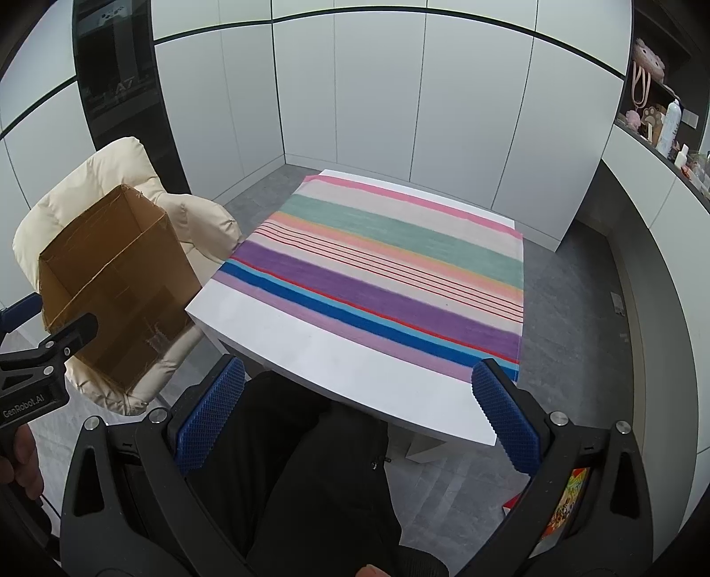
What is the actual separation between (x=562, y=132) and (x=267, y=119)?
1.613 m

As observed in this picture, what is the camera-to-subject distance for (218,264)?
0.563 metres

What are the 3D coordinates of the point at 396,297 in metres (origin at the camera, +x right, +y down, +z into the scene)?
(0.068, 0.030, 0.452)

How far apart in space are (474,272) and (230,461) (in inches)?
20.45

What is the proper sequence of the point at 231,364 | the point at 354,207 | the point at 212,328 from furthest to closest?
the point at 354,207 > the point at 212,328 > the point at 231,364

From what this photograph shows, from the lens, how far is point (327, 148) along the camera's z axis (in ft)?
5.000

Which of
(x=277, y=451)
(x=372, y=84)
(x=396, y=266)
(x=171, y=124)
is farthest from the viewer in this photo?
(x=372, y=84)

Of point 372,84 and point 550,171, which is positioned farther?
point 372,84

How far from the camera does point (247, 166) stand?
147.3 cm

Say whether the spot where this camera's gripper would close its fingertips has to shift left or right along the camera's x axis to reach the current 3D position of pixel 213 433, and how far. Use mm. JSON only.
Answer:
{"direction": "left", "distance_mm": 51}

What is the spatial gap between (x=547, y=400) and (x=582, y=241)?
117.6 cm

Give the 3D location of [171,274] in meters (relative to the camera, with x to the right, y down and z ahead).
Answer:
(-0.308, -0.008, 0.383)

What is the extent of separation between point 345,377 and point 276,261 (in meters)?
0.260

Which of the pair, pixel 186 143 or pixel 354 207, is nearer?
pixel 354 207

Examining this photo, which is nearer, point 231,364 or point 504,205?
point 231,364

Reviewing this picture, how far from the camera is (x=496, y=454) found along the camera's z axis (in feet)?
2.123

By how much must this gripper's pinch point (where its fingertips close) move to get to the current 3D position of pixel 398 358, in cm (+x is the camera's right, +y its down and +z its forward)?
(6.0, 7.7, 25.1)

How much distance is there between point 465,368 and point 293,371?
0.823ft

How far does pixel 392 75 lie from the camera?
1031 millimetres

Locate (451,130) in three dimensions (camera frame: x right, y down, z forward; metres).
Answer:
(0.451, -0.711, 1.106)

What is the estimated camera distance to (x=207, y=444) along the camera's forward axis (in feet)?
0.229

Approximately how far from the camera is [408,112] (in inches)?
44.93

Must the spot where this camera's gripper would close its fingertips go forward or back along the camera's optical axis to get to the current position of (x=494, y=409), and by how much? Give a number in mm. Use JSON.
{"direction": "back", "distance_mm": 47}

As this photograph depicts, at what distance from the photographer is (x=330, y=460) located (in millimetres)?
303

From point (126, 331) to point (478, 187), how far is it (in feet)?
4.804

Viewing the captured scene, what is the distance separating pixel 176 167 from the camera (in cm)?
104.1

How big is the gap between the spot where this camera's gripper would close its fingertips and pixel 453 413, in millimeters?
277
